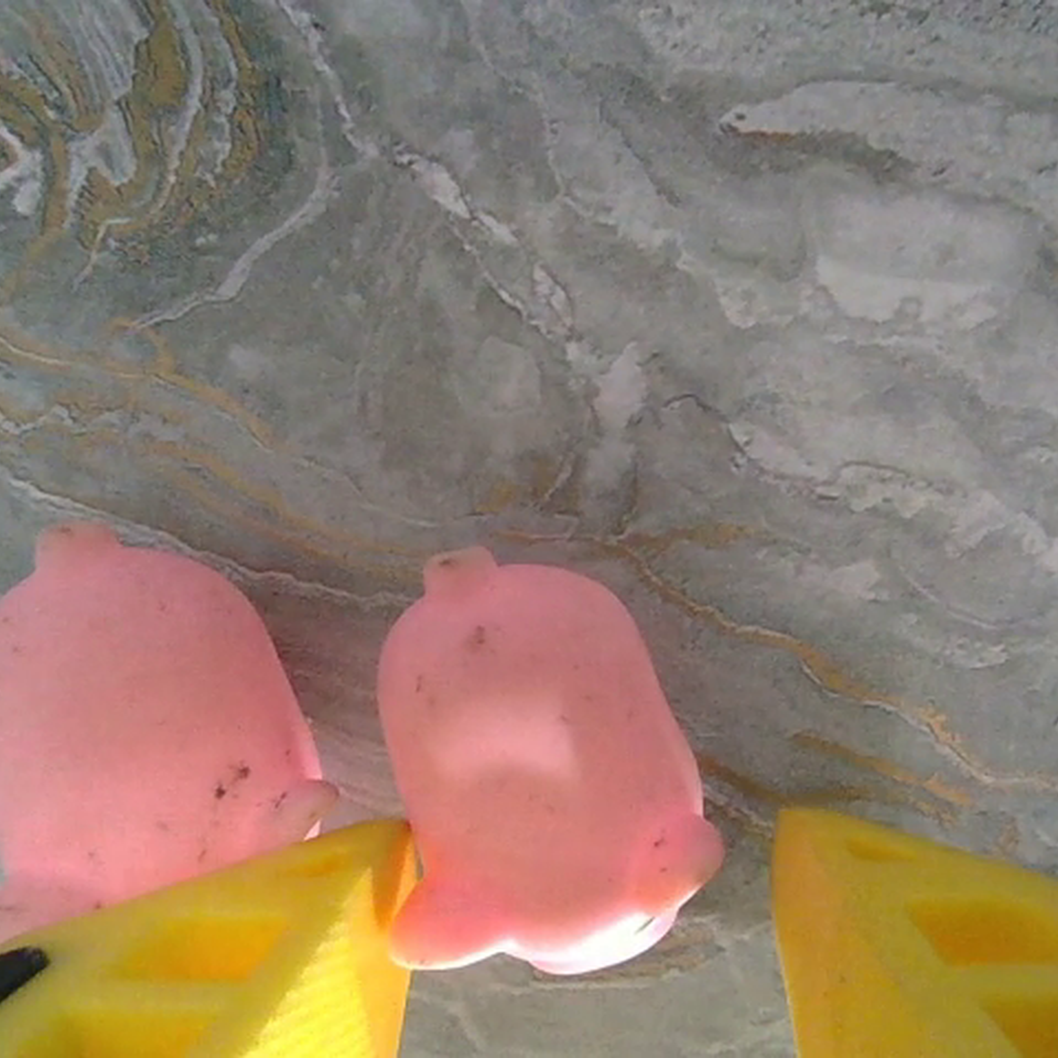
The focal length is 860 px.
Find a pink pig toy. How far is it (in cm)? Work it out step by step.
Pixel: (534, 739)
Opposite edges: (541, 566), (560, 974)
Size in pixels = sqrt((560 - 541)^2 + (974 - 566)^2) = 408 px
Physical size ≈ 4.1 cm
Depth = focal length * physical size / size in pixels = 860 * 4.1 / 408 = 8.6 cm
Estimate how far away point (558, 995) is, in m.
0.110
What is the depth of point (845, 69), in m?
0.097
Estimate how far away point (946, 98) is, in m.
0.097
